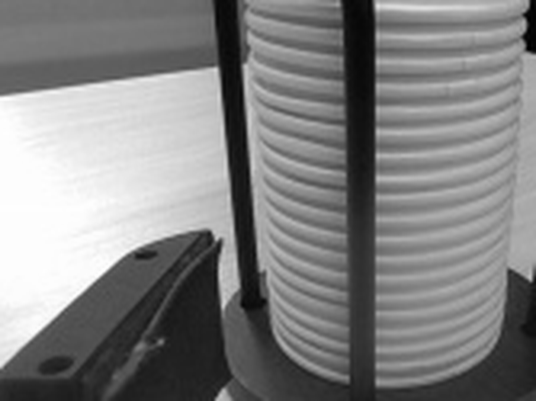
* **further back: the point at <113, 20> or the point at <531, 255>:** The point at <113, 20>
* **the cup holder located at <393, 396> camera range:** 183 mm
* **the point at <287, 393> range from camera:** 189 mm
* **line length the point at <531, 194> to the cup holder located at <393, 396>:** 186 mm
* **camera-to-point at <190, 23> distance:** 1761 mm
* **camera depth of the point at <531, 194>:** 331 mm
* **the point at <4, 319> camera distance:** 251 mm
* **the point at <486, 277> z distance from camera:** 182 mm
